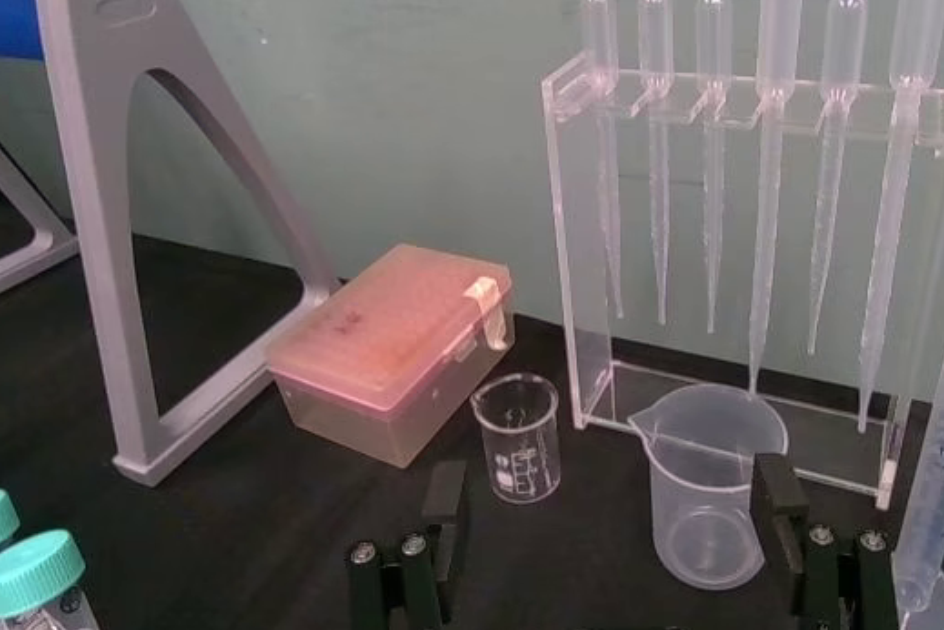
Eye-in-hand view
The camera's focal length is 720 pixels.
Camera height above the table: 28.5 centimetres
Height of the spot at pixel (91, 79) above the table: 20.0 centimetres
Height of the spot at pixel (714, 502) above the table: 6.0 centimetres
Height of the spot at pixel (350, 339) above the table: 5.4 centimetres
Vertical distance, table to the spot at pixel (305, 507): 0.0 centimetres
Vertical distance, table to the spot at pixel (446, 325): 5.4 centimetres
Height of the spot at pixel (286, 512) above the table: 0.0 centimetres
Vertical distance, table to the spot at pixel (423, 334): 5.4 centimetres
